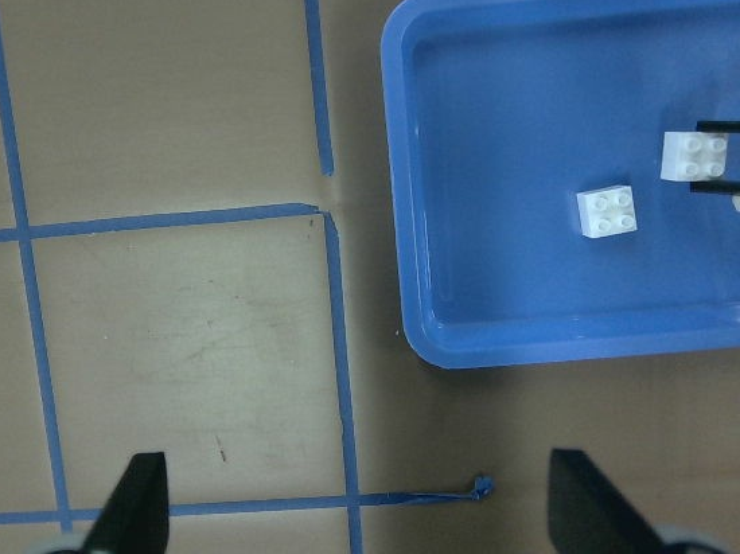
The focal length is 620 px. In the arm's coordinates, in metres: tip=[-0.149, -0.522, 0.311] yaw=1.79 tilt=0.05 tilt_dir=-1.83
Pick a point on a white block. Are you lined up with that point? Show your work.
White block: pixel (607, 210)
Going straight down, the gripper lands at: (350, 269)
Error right in the image ≈ 0.184 m
Error up in the image ≈ 0.043 m
Image right, in the arm's axes = (cos(yaw), sin(yaw)) = (cos(1.79), sin(1.79)) = (-0.217, 0.976)
Image up, in the arm's axes = (-sin(yaw), cos(yaw)) = (-0.976, -0.217)
Move = error right · image right + error up · image up = 0.184 · (-0.217, 0.976) + 0.043 · (-0.976, -0.217) = (-0.082, 0.170) m
Goal = tip + move = (-0.149, -0.522) + (-0.082, 0.170) = (-0.231, -0.352) m
Length of the move = √((-0.082)² + 0.170²) = 0.189 m
Lined up (within 0.02 m)? 0.189 ≥ 0.02, so no
